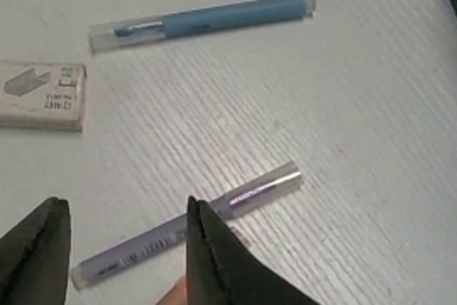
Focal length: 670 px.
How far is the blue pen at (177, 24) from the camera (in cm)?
35.1
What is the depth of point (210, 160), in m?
0.332
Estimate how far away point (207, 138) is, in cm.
33.5
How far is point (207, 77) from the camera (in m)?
0.345
